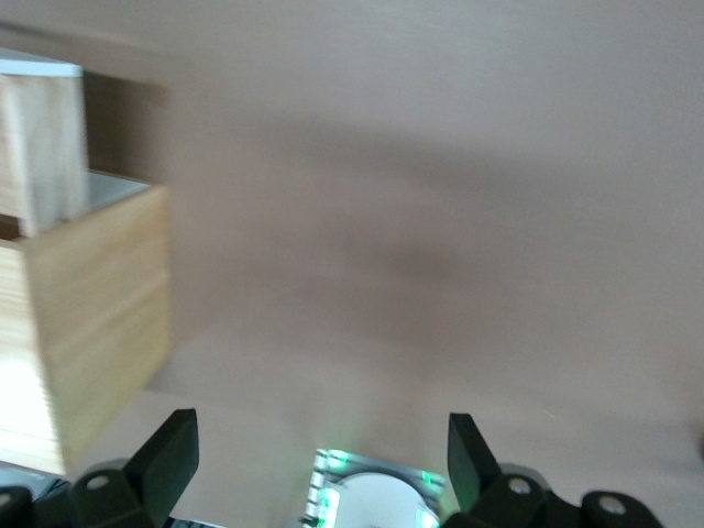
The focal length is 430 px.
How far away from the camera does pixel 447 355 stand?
545mm

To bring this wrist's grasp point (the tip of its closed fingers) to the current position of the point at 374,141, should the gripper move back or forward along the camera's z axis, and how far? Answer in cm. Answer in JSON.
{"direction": "forward", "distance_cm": 28.1}

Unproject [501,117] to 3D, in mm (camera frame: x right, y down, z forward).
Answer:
(144, -146, 417)

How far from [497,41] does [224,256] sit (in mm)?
381

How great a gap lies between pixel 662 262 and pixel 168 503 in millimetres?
511

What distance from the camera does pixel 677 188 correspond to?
1.378 feet

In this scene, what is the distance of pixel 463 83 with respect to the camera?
40.9 centimetres

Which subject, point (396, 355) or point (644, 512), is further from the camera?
point (396, 355)

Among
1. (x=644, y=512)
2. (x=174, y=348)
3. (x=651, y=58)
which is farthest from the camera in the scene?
(x=174, y=348)

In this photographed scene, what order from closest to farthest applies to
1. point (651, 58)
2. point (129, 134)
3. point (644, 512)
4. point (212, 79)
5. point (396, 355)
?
point (644, 512) < point (651, 58) < point (212, 79) < point (129, 134) < point (396, 355)

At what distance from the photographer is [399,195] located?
0.465 metres

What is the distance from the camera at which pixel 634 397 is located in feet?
1.740

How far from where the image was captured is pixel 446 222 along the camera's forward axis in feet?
1.545

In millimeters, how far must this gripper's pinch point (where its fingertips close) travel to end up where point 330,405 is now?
470

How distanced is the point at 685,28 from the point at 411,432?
21.58 inches

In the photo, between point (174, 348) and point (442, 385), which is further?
point (174, 348)

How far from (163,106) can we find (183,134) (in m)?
0.035

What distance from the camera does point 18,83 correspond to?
0.299 meters

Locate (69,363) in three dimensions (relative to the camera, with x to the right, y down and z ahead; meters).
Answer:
(-0.274, 0.094, 0.405)

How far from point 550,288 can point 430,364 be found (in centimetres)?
17.6

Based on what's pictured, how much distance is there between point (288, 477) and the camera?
69.2 cm

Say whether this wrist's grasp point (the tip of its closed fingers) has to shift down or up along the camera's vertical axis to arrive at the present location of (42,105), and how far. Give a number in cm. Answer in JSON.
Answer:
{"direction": "up", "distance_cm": 18.3}

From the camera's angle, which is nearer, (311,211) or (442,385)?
(311,211)

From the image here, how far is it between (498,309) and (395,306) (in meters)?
0.123

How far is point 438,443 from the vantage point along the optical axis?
2.012 ft

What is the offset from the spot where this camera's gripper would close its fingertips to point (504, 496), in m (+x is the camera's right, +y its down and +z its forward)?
(0.046, -0.005, -0.064)

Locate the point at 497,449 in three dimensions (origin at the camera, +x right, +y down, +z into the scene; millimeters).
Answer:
(203, 261, 601)
